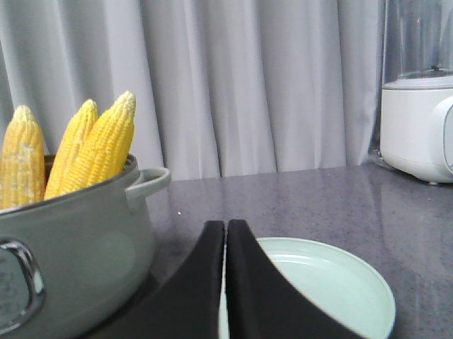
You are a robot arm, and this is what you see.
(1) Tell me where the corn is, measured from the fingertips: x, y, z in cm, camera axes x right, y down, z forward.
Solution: (-18.4, -6.9, 31.9)
